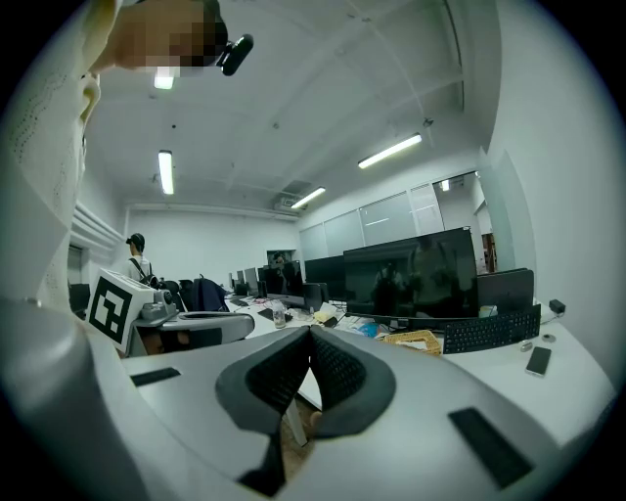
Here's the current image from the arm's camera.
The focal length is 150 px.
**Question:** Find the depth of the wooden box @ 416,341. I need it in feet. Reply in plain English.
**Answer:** 1.3 feet from the camera.

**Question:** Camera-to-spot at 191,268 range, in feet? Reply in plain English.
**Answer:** 9.7 feet, roughly.

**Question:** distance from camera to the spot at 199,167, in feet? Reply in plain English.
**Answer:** Somewhere near 7.8 feet.

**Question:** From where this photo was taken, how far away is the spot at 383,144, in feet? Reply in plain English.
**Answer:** Somewhere near 8.3 feet.

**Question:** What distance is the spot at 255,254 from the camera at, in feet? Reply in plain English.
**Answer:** Depth: 13.4 feet.

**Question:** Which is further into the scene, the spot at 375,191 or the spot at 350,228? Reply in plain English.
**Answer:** It's the spot at 350,228.

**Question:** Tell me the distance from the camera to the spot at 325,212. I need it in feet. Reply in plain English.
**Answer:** It's 13.3 feet away.

